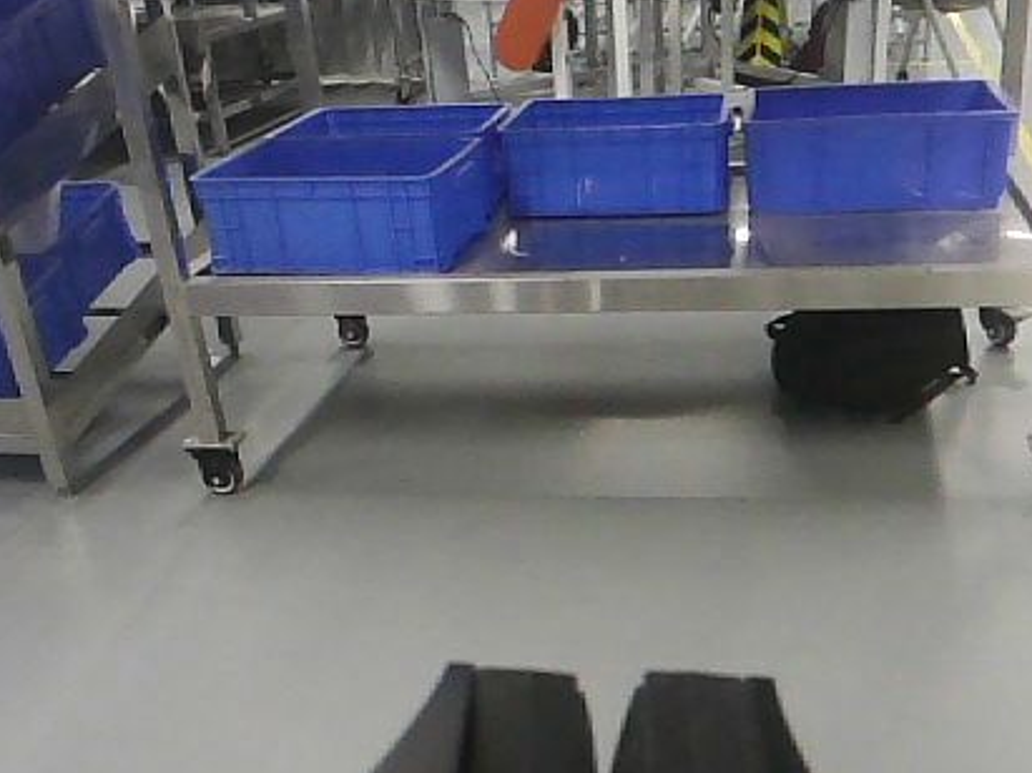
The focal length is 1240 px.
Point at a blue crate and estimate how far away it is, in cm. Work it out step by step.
Location: (847, 149)
Opposite edges: (746, 149), (1012, 144)
Size in the image = √((1012 - 746)² + (149 - 144)²) = 266 px
Actual size ≈ 43.7 cm
Depth = focal length · actual size / size in the image = 1240 · 43.7 / 266 = 203.7 cm
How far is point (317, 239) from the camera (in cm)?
200.3
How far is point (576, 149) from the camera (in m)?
2.186
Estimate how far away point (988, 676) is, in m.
1.577
